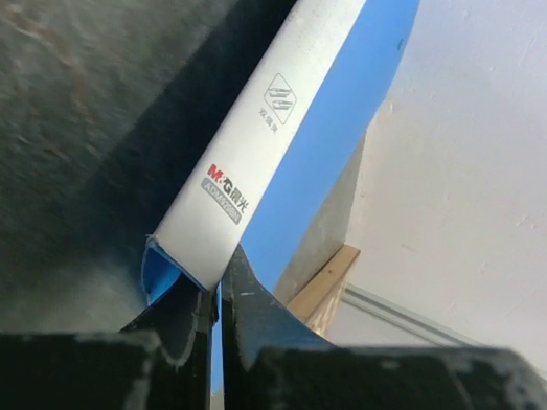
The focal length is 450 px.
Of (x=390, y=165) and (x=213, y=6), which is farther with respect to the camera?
(x=390, y=165)

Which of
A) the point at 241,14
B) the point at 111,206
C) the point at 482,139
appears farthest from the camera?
the point at 482,139

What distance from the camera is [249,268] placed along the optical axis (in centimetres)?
11.9

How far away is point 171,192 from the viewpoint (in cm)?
14.6

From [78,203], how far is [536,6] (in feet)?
1.132

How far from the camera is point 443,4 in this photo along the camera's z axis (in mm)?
351

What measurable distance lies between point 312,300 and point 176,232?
369 millimetres

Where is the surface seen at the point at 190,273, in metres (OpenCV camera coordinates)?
(-0.020, 0.017, 0.110)

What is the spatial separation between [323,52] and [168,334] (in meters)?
0.103

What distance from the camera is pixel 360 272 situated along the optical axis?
79.1cm

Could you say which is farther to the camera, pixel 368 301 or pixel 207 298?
pixel 368 301

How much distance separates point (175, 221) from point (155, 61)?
1.64 inches

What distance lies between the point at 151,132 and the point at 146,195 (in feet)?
0.068

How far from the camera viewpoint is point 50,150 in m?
0.092

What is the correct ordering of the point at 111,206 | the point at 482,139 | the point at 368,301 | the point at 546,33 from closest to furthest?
the point at 111,206
the point at 546,33
the point at 482,139
the point at 368,301

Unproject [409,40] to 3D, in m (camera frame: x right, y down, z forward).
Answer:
(0.111, -0.137, 0.387)

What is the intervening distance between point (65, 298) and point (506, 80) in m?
0.382

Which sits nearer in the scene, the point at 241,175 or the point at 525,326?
the point at 241,175

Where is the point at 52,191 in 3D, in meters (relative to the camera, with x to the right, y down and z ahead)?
(-0.050, -0.003, 0.097)

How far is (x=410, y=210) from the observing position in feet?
1.917

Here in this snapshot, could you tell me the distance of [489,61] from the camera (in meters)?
0.375

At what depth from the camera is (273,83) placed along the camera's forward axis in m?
0.130

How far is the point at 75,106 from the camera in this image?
0.307 ft
